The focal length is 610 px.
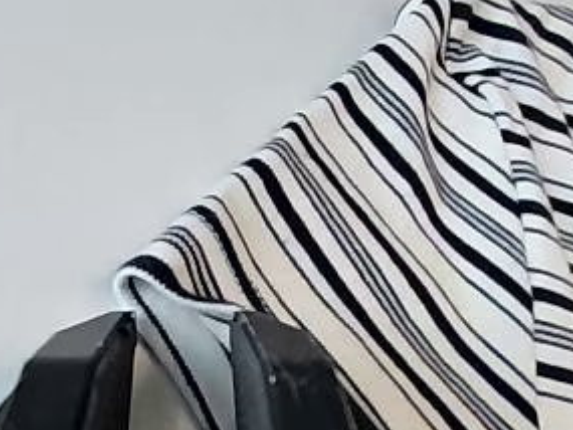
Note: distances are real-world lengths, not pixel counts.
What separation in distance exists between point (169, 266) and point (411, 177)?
71mm

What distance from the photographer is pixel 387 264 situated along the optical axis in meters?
0.141

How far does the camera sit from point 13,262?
0.094 m

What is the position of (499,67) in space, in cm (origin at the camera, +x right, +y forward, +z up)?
(5.9, 19.2, 4.1)

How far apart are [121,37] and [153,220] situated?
4.0cm

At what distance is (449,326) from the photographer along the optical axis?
0.145 meters

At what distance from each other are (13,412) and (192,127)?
0.252 feet

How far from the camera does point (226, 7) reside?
0.492ft

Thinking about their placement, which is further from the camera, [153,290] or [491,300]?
[491,300]

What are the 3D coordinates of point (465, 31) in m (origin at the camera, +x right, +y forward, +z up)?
(0.050, 0.194, 0.052)

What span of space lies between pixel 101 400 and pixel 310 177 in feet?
0.255

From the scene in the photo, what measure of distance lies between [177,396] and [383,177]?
2.99 inches

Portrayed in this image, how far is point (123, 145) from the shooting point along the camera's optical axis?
0.116 metres

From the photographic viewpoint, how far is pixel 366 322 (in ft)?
0.436

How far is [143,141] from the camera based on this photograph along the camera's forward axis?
0.119 metres

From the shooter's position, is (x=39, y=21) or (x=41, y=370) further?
(x=39, y=21)

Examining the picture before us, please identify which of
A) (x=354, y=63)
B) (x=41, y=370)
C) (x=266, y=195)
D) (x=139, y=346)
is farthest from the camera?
(x=354, y=63)

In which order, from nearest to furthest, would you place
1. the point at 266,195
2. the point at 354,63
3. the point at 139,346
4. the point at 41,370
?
the point at 41,370 → the point at 139,346 → the point at 266,195 → the point at 354,63

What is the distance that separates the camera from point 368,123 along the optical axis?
0.153 m

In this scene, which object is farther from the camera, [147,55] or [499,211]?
[499,211]

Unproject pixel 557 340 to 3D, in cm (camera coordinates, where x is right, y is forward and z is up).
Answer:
(6.6, 15.7, -3.1)

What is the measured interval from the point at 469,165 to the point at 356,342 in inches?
2.58

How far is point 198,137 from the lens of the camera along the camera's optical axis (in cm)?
12.8
